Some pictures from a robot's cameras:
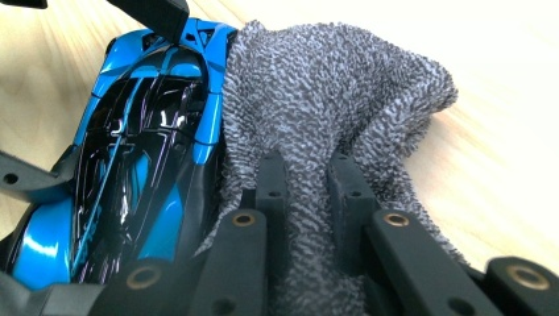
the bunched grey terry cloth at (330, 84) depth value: 0.089 meters.
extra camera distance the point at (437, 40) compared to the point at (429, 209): 0.046 meters.
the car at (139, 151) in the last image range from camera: 0.099 meters.
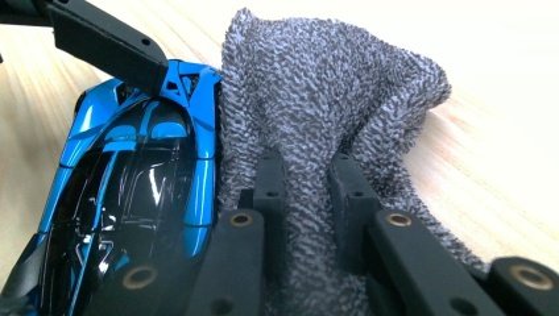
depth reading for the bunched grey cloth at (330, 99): 0.085 meters.
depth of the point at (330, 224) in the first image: 0.074 meters.
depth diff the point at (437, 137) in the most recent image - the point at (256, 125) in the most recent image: 0.036 meters.
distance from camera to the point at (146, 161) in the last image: 0.096 meters.
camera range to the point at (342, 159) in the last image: 0.081 meters.
